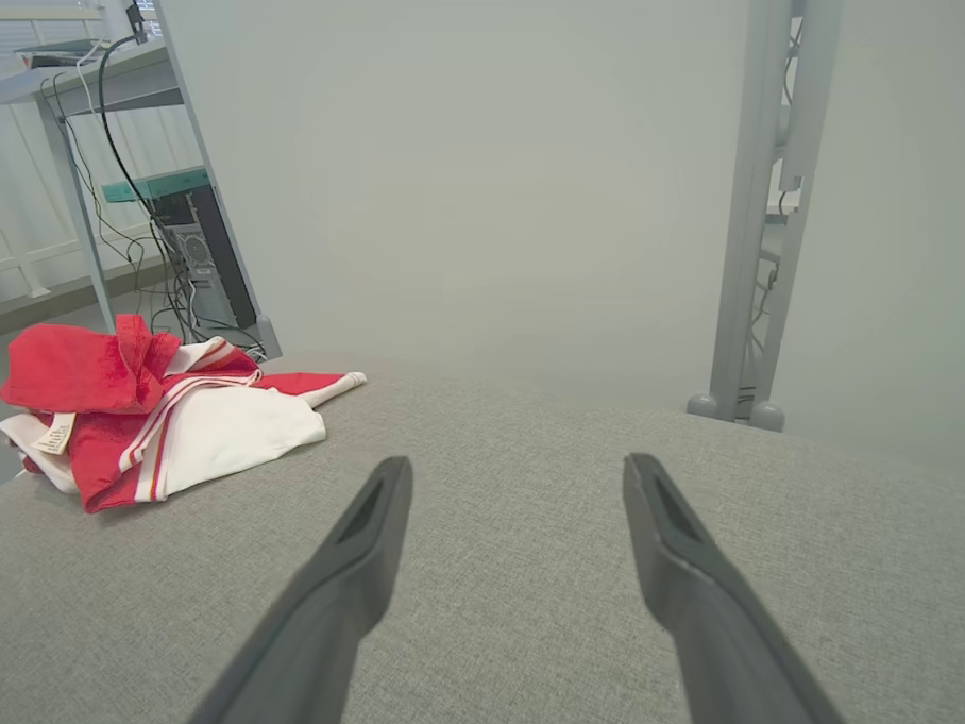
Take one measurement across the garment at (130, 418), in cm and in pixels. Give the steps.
Physical span ≈ 22.0 cm
Opposite edges: (3, 386), (278, 456)
Apparent span = sqrt((278 - 3)^2 + (456 - 386)^2) = 284 px
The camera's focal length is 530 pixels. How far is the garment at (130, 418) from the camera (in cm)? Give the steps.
Distance = focal length * physical span / apparent span = 530 * 22.0 / 284 = 41.1 cm
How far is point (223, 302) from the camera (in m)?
1.861
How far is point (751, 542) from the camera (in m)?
0.276
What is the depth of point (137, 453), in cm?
35.5
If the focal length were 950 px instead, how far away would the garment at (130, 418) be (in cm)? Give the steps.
Distance = focal length * physical span / apparent span = 950 * 22.0 / 284 = 73.6 cm
